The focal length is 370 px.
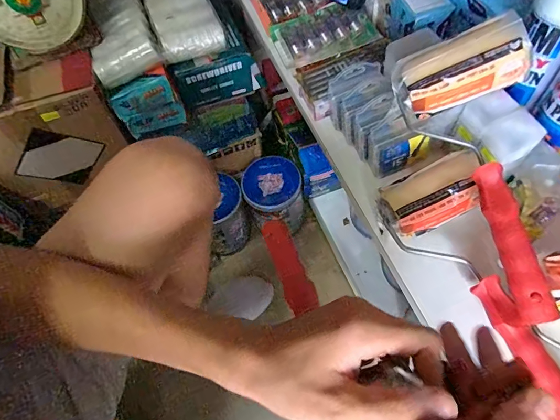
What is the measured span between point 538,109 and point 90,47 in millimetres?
598

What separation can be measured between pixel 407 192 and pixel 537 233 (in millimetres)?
140

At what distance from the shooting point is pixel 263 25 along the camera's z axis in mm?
561

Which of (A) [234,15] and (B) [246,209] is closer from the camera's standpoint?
(B) [246,209]

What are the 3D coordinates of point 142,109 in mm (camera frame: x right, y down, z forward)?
(-207, -152, 552)

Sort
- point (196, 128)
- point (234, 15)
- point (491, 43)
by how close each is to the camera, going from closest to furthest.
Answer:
point (491, 43) < point (196, 128) < point (234, 15)

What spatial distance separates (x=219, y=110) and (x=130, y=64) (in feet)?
0.53

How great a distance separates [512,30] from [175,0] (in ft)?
1.55

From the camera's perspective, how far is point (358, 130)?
1.451ft

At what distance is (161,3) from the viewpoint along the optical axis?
0.57 metres

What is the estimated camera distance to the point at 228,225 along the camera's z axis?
28.83 inches

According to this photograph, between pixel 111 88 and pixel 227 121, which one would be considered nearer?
pixel 111 88

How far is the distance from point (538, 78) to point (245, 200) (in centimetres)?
47.6

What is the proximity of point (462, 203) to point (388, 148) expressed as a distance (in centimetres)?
9.9

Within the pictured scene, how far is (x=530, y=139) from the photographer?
362mm

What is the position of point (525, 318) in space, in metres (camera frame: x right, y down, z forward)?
(0.214, 0.094, 0.332)

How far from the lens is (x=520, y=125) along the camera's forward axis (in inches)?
14.38

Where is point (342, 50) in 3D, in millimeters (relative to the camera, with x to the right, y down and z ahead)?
(87, -224, 514)

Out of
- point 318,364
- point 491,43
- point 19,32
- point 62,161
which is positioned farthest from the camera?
point 62,161

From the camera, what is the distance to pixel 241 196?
27.43 inches

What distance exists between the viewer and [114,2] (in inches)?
22.82

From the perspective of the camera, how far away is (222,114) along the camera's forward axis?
645 mm
